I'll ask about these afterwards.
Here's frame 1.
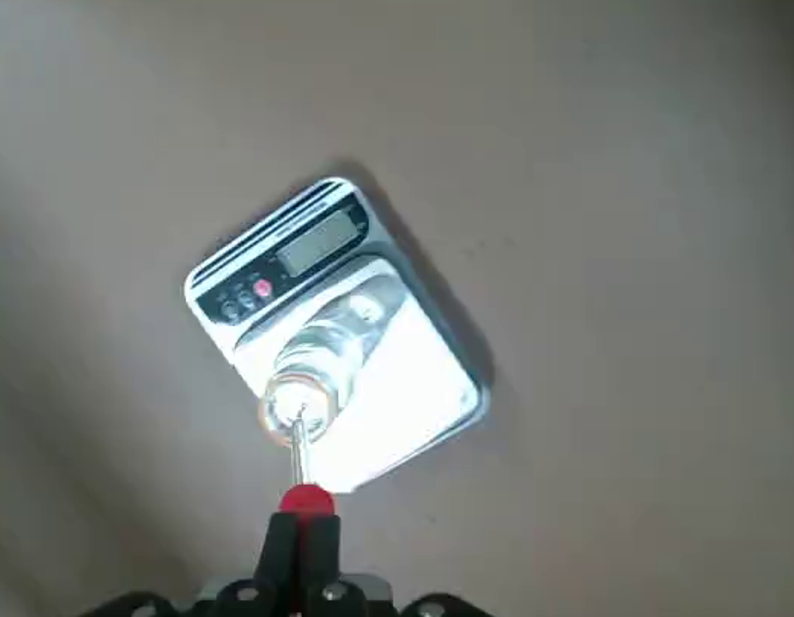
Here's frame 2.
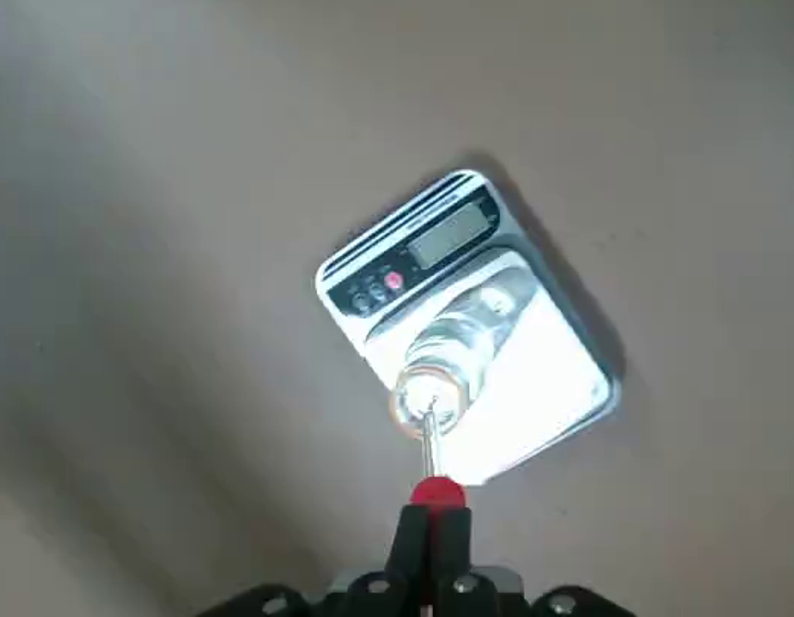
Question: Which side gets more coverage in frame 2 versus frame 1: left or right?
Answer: Left.

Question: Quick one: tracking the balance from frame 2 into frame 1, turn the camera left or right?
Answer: Left.

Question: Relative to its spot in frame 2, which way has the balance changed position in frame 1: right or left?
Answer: Left.

